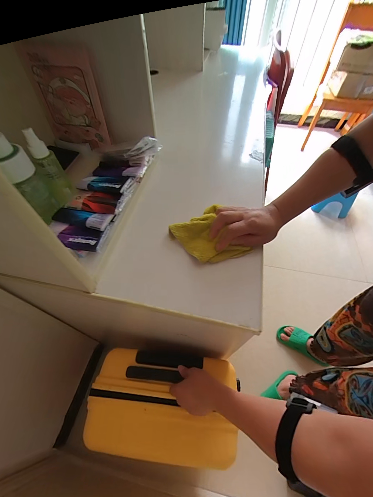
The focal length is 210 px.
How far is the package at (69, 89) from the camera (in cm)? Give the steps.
Edges: (46, 44), (92, 150)
Physical span ≈ 25.5 cm
Apparent span = √((92 - 46)² + (150 - 44)²) = 116 px
Distance from the camera = focal length · physical span / apparent span = 210 · 25.5 / 116 = 46.2 cm
